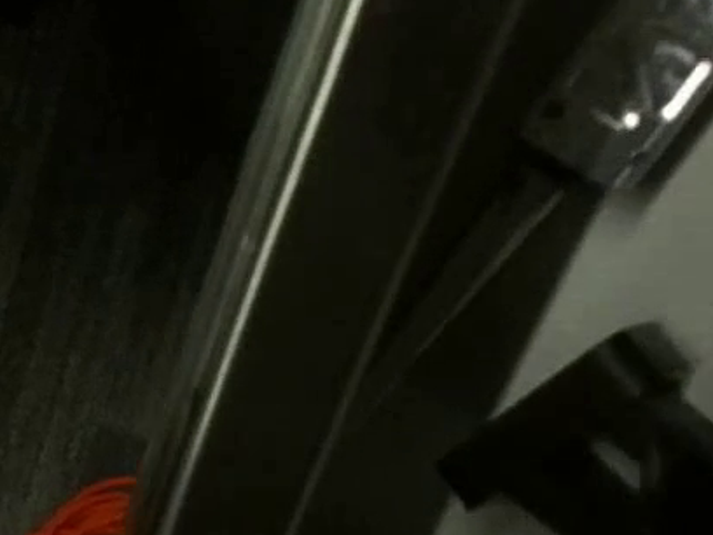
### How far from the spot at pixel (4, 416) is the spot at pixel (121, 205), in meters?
About 0.279 m apart.

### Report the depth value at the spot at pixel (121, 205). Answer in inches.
Around 45.2 in.

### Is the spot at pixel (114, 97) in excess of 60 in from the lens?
No.

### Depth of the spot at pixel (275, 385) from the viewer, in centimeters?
16.9 cm from the camera.

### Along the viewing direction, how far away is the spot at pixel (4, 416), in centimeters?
It's roughly 126.3 cm from the lens.

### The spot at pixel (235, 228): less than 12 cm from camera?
No.

